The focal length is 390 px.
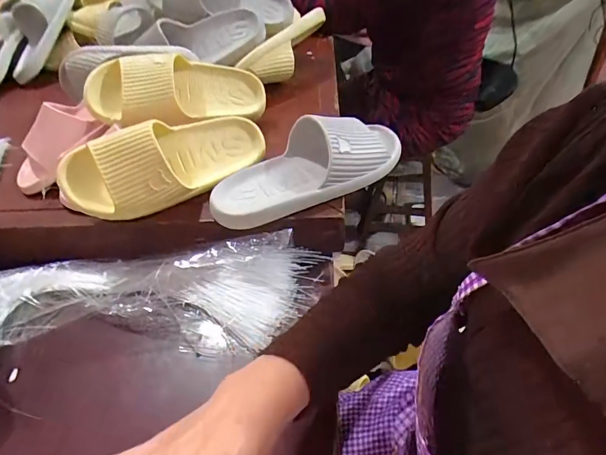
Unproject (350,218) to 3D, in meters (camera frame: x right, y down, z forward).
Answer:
(0.189, -0.036, 1.537)

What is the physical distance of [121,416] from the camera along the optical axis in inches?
15.71

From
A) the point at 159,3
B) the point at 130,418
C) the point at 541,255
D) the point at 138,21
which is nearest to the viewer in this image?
the point at 541,255

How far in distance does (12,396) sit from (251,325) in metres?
0.258

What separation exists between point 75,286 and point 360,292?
35.9 cm

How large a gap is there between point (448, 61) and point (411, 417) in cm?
78.0

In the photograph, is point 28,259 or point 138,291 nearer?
point 138,291

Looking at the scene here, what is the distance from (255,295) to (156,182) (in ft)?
0.573

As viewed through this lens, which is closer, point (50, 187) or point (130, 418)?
point (130, 418)

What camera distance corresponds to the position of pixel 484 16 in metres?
0.961

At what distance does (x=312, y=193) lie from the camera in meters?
0.476

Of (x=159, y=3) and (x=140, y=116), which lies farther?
(x=159, y=3)

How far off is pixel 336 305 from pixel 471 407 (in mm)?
156

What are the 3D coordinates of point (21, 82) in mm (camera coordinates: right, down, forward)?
(-614, -316, 850)

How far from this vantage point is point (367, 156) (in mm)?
494

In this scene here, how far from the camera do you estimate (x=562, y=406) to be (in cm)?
19.4

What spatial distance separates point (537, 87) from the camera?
1381mm

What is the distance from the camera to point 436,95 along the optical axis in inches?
39.83

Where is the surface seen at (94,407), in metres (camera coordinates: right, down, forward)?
(-0.216, 0.187, 0.403)

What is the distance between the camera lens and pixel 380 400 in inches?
20.75

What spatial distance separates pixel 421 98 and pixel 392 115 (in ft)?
0.282

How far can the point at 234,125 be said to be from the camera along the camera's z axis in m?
0.522

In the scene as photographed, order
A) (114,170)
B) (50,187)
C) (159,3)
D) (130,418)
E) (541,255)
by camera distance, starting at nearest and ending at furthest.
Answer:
(541,255) → (130,418) → (114,170) → (50,187) → (159,3)
